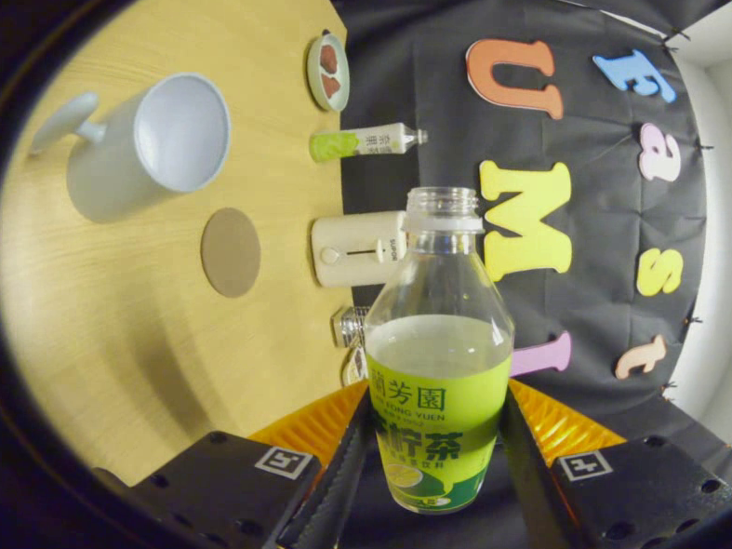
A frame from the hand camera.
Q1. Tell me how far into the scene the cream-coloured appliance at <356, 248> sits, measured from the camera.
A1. Approximately 0.447m.

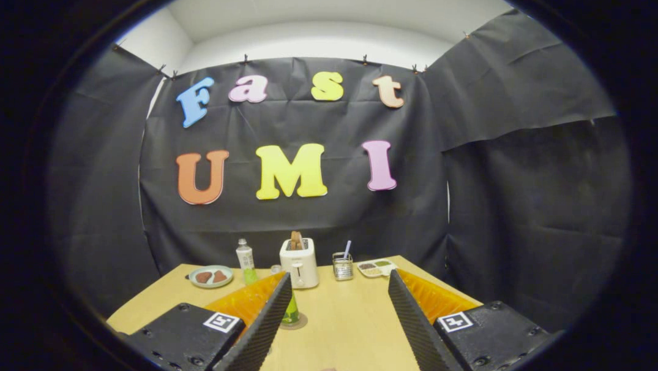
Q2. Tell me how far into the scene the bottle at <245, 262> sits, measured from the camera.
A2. Approximately 0.604m.

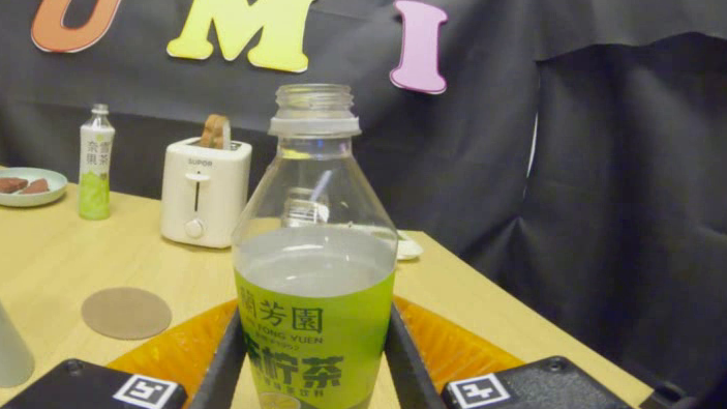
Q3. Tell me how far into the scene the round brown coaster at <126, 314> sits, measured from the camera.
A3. Approximately 0.240m.

